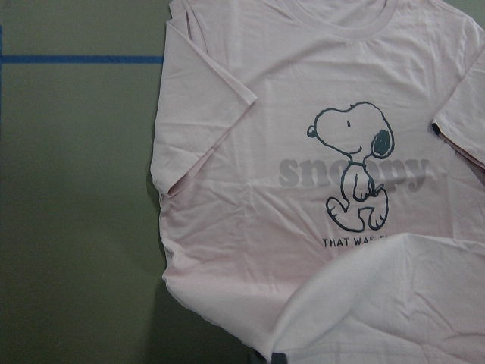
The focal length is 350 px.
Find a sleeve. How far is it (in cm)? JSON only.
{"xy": [202, 100], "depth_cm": 44.1}
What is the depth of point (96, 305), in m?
0.390
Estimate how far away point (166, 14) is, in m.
0.451
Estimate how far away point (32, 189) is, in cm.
39.6
